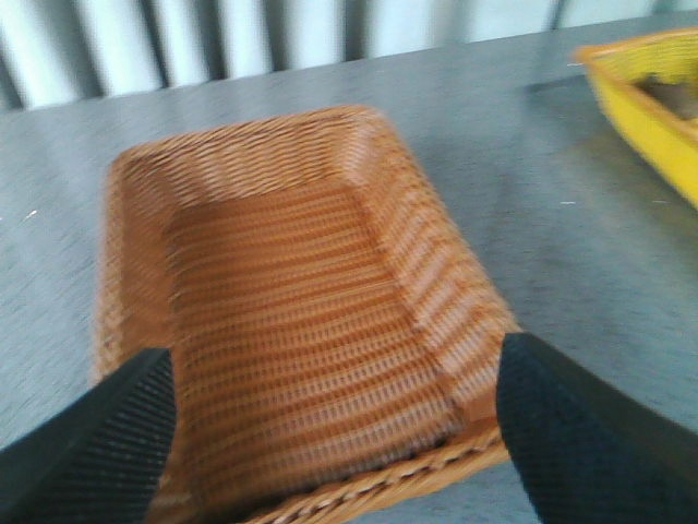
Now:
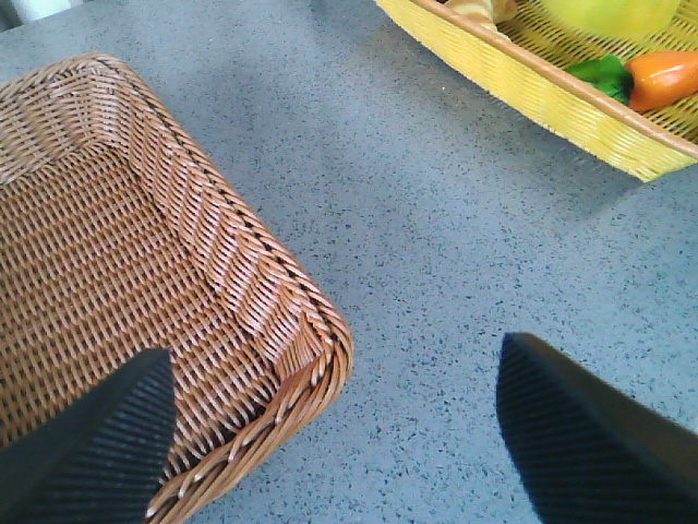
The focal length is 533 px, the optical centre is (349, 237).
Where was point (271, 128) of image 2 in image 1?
[483, 198]
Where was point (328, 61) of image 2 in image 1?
[547, 152]
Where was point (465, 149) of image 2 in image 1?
[672, 261]
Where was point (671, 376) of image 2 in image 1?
out of view
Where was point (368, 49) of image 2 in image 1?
[588, 149]
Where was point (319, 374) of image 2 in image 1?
hidden
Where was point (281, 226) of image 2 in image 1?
hidden
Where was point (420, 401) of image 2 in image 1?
hidden
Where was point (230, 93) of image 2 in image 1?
[452, 161]
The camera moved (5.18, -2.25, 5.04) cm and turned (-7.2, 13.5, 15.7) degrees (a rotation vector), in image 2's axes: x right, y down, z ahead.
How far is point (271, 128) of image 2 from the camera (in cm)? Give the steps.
In image 1: (483, 198)
Lens distortion: small
With the camera's turn undone = (483, 198) rotated by (7.2, -13.5, -15.7) degrees = (333, 114)
Shift in x = 333 - 271 = 62 px
Pixels from centre = 333 - 349 = -16 px
Depth = (focal length * move right - pixels from centre * move ahead) / shift = (533 * 5.18 - (-16) * 5.04) / 62 = (2760.94 - (-80.64)) / 62 = 2841.58 / 62 = 45.8 cm
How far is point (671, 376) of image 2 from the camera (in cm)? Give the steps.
In image 1: out of view, so can't triangulate
Estimated depth ~ 31.2 cm
